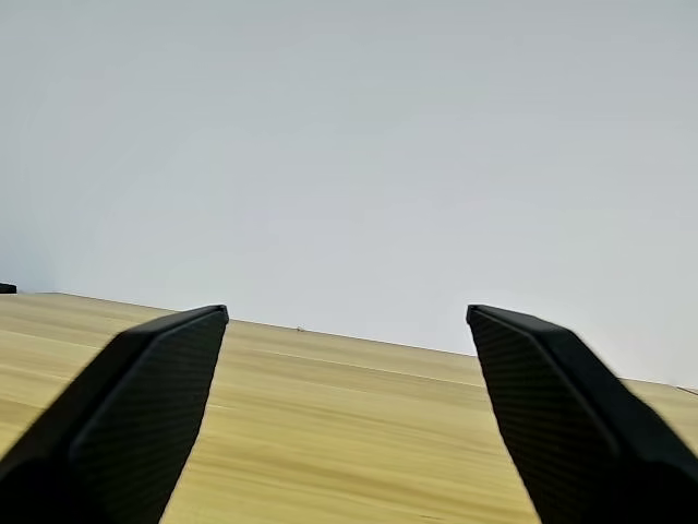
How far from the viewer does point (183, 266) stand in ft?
2.519

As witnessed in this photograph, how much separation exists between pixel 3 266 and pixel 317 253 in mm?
821

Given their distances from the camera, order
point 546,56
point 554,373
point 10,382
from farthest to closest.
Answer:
1. point 546,56
2. point 10,382
3. point 554,373

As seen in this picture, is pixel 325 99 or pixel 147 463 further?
pixel 325 99

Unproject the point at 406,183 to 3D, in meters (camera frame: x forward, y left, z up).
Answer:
(0.676, -0.117, 0.203)

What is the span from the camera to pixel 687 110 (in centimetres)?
58.8

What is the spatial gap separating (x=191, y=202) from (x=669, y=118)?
95.8 centimetres

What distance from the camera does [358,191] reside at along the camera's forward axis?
690 millimetres

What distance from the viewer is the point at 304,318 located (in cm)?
74.9

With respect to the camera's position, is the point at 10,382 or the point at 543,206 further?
the point at 543,206

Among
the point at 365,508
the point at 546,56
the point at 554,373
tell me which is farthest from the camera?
the point at 546,56

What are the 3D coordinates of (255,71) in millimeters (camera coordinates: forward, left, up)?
(688, 193, 439)

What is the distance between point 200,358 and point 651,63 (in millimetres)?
875

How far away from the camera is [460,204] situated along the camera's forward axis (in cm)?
66.6

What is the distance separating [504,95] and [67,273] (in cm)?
106.3

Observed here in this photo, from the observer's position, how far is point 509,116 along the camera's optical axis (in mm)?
637

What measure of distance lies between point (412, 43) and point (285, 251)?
484 mm

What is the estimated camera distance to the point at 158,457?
0.070m

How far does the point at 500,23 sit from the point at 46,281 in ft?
3.838

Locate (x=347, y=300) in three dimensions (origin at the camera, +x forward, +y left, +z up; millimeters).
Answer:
(732, 4, -39)

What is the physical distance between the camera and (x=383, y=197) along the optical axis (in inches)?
26.94

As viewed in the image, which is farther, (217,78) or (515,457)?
(217,78)

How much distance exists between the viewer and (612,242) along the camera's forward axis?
0.639 meters
